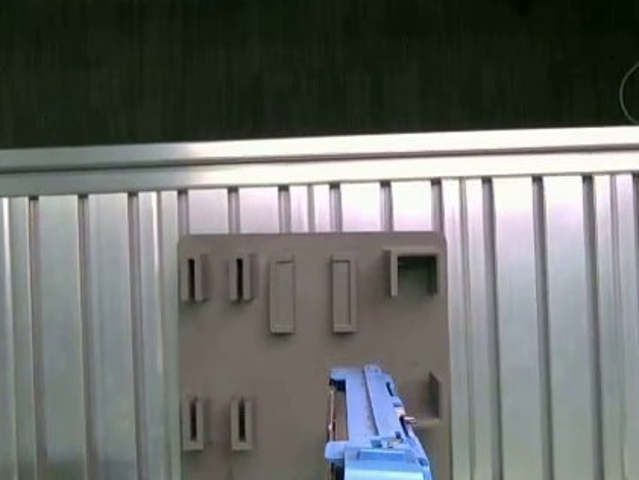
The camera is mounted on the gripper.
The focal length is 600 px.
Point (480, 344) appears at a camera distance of 46 cm.
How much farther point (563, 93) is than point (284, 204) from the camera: 82 cm.
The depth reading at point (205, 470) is 45 cm.
